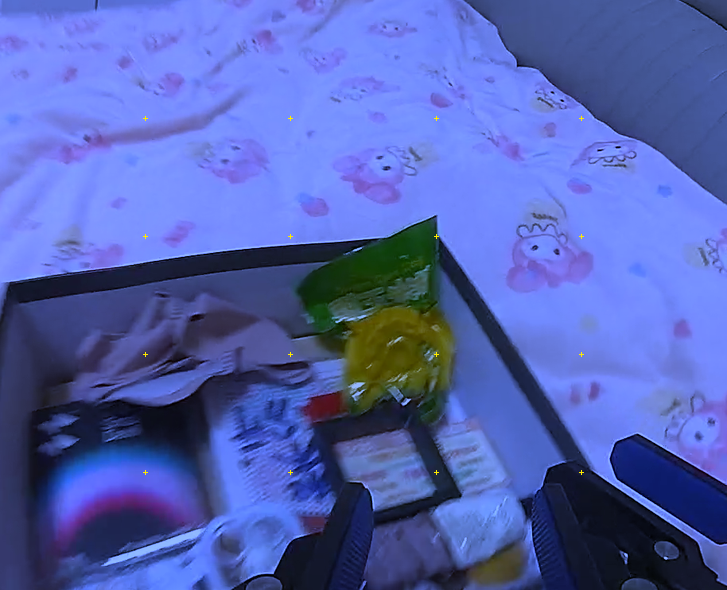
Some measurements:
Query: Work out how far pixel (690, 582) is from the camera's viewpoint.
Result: 2.8 inches
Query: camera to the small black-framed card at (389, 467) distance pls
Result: 10.9 inches
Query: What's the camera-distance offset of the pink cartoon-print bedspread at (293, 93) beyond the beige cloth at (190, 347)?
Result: 12.5 inches
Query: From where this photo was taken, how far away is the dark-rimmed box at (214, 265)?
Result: 11.4 inches
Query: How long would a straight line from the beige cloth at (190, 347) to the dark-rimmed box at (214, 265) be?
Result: 2.0 inches
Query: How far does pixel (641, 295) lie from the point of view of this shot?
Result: 14.4 inches
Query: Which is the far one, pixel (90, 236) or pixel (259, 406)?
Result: Pixel (90, 236)
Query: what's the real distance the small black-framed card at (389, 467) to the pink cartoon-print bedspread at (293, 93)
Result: 19.9 inches
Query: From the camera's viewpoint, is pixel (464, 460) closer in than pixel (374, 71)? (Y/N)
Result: Y
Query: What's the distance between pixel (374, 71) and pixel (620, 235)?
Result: 16.0 inches
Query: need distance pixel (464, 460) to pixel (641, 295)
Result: 8.4 inches
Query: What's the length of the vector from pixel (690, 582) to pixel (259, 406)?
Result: 10.1 inches
